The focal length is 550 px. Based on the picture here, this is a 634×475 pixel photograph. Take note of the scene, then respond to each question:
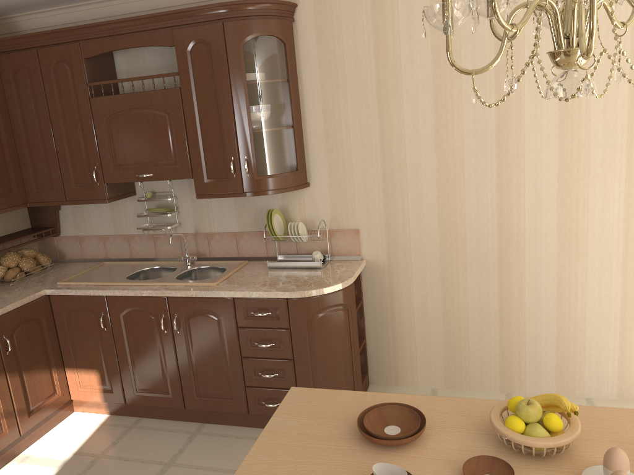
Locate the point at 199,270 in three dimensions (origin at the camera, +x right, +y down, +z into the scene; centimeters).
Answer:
(-74, 21, 346)

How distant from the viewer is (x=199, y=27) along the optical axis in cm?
292

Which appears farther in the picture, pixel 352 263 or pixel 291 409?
pixel 352 263

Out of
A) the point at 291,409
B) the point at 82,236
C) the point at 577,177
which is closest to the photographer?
the point at 291,409

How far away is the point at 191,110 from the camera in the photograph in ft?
10.0

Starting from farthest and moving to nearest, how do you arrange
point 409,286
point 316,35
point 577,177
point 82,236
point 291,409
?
point 82,236, point 409,286, point 316,35, point 577,177, point 291,409

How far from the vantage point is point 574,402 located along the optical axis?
3.10 meters

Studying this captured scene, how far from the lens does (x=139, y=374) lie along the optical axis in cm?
325

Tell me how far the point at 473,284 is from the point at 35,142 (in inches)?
110

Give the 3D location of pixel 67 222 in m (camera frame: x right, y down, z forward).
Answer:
(-1.76, -0.10, 3.86)

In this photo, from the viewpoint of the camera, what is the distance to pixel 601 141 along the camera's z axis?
2788mm

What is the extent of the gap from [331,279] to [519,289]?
1067 mm

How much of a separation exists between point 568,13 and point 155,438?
2947 millimetres

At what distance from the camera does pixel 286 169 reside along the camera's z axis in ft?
10.2

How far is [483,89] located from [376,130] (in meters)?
0.61

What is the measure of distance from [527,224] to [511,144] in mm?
447

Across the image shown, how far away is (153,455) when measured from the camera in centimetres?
296

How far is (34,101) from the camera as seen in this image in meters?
3.34

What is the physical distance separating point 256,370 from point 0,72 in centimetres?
238

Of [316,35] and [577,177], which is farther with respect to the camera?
[316,35]

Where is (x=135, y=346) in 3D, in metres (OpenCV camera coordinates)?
(-1.06, 0.64, 3.20)

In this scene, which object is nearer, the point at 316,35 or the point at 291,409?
the point at 291,409

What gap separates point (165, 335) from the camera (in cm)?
312
